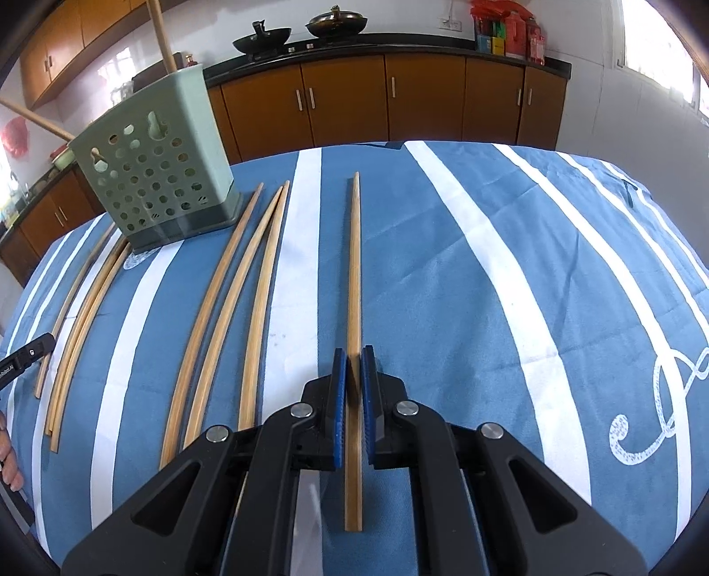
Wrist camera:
From where the camera is, is point (x=325, y=289) the more distant one compared to point (x=294, y=193)? Return JSON.
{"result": false}
For point (x=512, y=155) and point (x=260, y=112), which is farther from the camera? Return JSON.
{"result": "point (x=260, y=112)"}
please estimate depth for point (x=511, y=344)
I need it in cm. No need to be exact. Return JSON.
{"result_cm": 13}
Am I right that point (x=517, y=484) is closer to the camera than point (x=453, y=327), or not? Return JSON.
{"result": true}
